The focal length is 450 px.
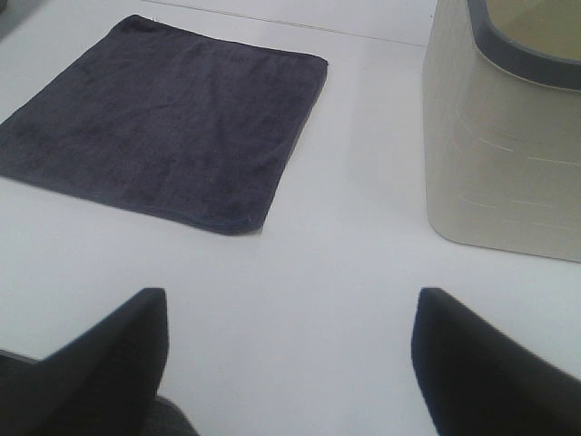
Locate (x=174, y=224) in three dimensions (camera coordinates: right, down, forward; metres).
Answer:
(-0.114, 0.022, 0.448)

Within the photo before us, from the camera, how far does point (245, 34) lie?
686 mm

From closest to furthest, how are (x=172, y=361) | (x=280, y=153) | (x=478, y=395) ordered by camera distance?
(x=478, y=395)
(x=172, y=361)
(x=280, y=153)

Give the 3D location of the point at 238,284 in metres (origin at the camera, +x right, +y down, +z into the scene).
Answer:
(-0.047, 0.074, 0.406)

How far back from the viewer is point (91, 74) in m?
0.603

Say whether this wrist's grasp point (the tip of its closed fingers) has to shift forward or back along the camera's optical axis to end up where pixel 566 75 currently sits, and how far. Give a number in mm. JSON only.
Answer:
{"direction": "forward", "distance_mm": 163}

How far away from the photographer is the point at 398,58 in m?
0.655

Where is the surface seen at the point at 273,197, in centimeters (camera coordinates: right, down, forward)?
(-1.8, -0.5, 47.4)

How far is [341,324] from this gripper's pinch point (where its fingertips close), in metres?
0.276

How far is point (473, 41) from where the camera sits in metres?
0.329

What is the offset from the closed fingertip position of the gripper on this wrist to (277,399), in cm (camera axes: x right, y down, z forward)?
(-1.0, 11.7, 22.3)

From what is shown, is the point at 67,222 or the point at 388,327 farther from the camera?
the point at 67,222

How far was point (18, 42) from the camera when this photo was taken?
0.651 metres

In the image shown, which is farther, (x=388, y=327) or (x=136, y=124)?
(x=136, y=124)

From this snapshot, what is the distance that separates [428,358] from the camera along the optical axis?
4.33 inches

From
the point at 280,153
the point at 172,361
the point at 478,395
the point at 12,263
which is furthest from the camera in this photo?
the point at 280,153

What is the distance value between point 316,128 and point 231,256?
0.675 ft

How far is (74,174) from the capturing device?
486mm

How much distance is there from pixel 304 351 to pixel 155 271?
0.152 m

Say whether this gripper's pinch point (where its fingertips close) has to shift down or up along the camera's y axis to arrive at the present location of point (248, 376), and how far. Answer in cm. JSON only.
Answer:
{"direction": "down", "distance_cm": 10.4}

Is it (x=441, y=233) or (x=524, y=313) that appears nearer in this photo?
(x=524, y=313)

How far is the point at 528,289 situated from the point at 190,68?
18.98 inches

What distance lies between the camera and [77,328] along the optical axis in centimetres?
37.6

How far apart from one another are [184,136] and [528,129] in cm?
35.7

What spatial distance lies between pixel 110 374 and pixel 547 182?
14.01 inches

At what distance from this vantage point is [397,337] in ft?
1.238

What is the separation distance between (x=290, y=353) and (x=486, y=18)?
0.290 metres
